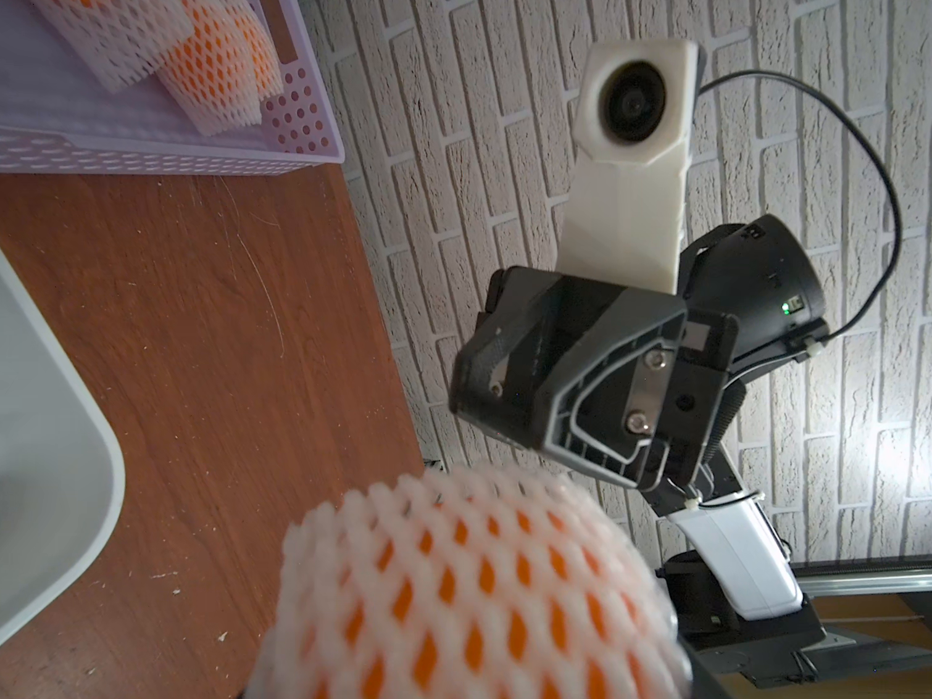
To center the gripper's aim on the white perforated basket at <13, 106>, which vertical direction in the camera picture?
Move the hand up.
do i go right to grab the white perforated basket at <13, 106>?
no
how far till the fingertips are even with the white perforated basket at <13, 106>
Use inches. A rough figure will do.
Roughly 9 inches ahead of the tips.
